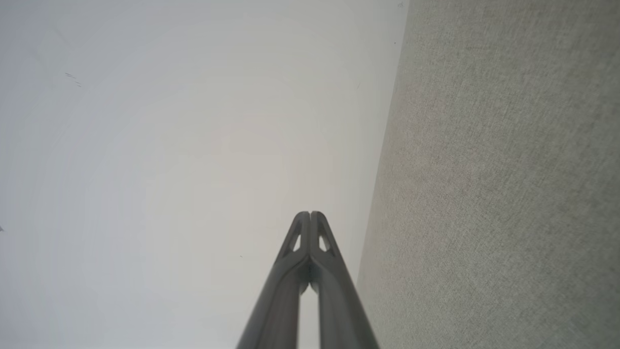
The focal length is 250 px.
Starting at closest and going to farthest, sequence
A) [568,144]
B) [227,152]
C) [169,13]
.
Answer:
[568,144] < [169,13] < [227,152]

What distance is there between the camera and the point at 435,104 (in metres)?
0.232

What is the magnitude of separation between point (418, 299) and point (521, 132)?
193mm

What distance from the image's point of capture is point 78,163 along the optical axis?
524mm

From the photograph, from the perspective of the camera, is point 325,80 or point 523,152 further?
point 325,80

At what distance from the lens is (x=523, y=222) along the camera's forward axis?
5.48 inches

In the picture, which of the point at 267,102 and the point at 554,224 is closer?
the point at 554,224

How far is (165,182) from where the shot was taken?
56.7cm

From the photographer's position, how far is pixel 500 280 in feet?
0.509

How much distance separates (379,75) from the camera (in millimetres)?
517

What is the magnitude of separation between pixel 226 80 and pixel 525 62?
1.524 ft

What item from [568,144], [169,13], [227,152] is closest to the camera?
[568,144]

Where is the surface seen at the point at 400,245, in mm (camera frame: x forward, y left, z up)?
(304, -109, -86)

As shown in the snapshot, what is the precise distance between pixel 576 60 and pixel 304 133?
455 mm

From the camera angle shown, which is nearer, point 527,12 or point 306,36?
point 527,12

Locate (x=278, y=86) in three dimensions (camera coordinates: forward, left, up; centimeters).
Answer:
(50.2, 6.4, 17.5)

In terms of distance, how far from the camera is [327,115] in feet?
1.756

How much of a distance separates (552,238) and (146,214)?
70.0 centimetres

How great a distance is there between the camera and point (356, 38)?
1.583 ft

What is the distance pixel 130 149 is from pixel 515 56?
63.4 centimetres

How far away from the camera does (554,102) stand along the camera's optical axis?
122 millimetres

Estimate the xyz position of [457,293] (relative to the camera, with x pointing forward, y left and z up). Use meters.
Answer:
(0.195, -0.115, -0.093)

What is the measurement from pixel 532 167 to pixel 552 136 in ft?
0.062
